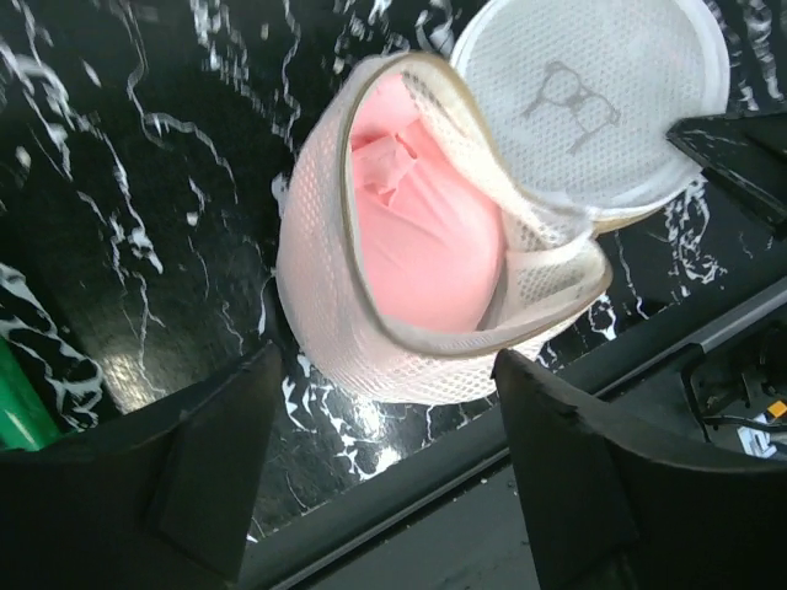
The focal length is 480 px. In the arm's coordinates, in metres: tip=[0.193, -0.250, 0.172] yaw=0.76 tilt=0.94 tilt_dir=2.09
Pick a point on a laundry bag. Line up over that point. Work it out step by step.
Laundry bag: pixel (384, 359)
Going straight down, the gripper lands at: (343, 347)
Gap right in the image ≈ 0.014 m
Gap up in the image ≈ -0.005 m
Image right, in the arm's axes = (cos(yaw), sin(yaw)) = (cos(0.76), sin(0.76)) = (0.725, 0.689)
Image up, in the arm's axes = (-sin(yaw), cos(yaw)) = (-0.689, 0.725)
Move = gap right × image right + gap up × image up = 0.014 × (0.725, 0.689) + (-0.005) × (-0.689, 0.725) = (0.014, 0.006) m
New position = tip + move = (0.193, -0.250) + (0.014, 0.006) = (0.207, -0.244) m
Length of the move = √(0.014² + 0.006²) = 0.015 m
Lined up to begin with (within 0.02 m)? 0.015 < 0.02, so yes
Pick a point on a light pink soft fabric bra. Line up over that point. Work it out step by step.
Light pink soft fabric bra: pixel (433, 245)
Going straight down, the gripper lands at: (343, 347)
Gap right in the image ≈ 0.057 m
Gap up in the image ≈ 0.053 m
Image right, in the arm's axes = (cos(yaw), sin(yaw)) = (cos(0.76), sin(0.76)) = (0.725, 0.689)
Image up, in the arm's axes = (-sin(yaw), cos(yaw)) = (-0.689, 0.725)
Move = gap right × image right + gap up × image up = 0.057 × (0.725, 0.689) + 0.053 × (-0.689, 0.725) = (0.005, 0.078) m
New position = tip + move = (0.193, -0.250) + (0.005, 0.078) = (0.198, -0.172) m
Length of the move = √(0.005² + 0.078²) = 0.078 m
Lined up to begin with (within 0.02 m)? 0.078 ≥ 0.02, so no
